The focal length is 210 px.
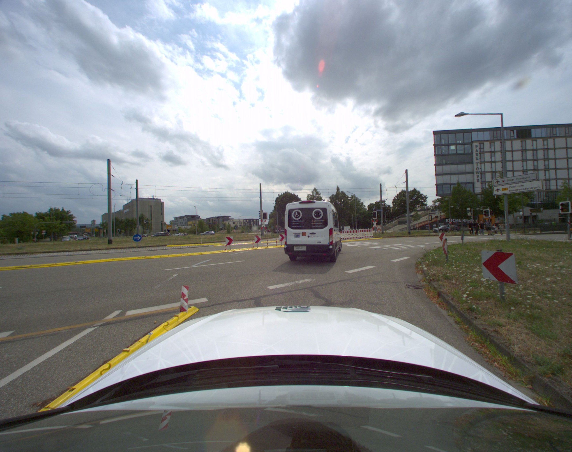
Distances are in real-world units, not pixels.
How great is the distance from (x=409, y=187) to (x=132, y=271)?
30458 mm

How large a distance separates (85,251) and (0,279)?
29.3 feet

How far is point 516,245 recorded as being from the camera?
12617mm

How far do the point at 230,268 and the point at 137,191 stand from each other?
100 feet

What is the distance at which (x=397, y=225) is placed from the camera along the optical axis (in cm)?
6898

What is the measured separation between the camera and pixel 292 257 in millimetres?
9047

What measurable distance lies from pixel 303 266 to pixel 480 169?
78.8 meters

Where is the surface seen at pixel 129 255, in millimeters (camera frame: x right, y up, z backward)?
(-9095, -1697, -12099)

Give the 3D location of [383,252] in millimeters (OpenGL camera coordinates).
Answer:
(5015, -1471, -11473)

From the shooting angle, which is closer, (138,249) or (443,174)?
(138,249)

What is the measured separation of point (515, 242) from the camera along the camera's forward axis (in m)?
14.9

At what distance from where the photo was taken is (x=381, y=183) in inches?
1441

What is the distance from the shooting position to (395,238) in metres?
23.0

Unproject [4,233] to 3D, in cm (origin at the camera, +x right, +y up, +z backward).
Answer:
(-7351, -231, -5516)

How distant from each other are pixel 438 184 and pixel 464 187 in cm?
1387

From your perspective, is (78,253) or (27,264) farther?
(78,253)

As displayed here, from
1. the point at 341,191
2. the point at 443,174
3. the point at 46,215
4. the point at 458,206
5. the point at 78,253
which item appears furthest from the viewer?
the point at 46,215

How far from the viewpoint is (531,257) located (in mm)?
8214

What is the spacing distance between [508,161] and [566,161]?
1584 cm

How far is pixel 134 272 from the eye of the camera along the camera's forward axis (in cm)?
732

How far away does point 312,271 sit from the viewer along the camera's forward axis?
23.3 ft

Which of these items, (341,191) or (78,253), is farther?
(341,191)

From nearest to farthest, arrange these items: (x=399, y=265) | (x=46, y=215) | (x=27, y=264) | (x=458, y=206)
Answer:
(x=399, y=265), (x=27, y=264), (x=458, y=206), (x=46, y=215)
